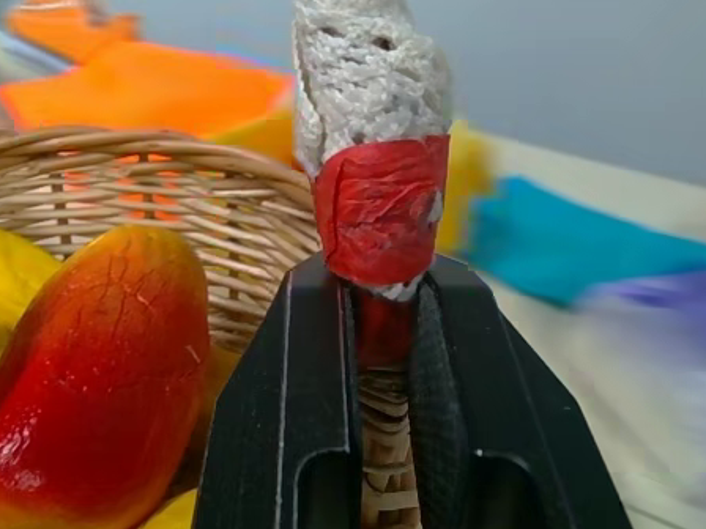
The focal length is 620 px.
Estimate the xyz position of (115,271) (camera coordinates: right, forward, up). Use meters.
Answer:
(-0.054, 0.139, -0.002)

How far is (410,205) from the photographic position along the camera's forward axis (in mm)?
73

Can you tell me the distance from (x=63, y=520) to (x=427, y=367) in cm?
8.7

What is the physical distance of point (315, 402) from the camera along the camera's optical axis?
2.46 inches

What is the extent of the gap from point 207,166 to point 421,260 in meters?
0.150

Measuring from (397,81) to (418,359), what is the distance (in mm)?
33

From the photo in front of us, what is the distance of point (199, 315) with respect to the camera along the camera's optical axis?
0.478ft

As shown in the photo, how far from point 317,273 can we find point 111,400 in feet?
0.209

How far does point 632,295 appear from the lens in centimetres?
27.3

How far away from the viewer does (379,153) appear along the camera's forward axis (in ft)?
0.235

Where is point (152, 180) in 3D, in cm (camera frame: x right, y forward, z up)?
(-7.2, 21.7, 3.0)

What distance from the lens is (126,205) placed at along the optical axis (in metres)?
0.218

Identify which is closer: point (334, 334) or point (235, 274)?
point (334, 334)

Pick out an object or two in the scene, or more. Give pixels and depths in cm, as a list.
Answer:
- red wrapping [380,208]: 7.3 cm
- red-blushed mango [89,389]: 11.7 cm

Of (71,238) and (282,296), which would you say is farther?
(71,238)

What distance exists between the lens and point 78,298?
0.131 metres

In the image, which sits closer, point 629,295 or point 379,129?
point 379,129

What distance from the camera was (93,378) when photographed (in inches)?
4.66
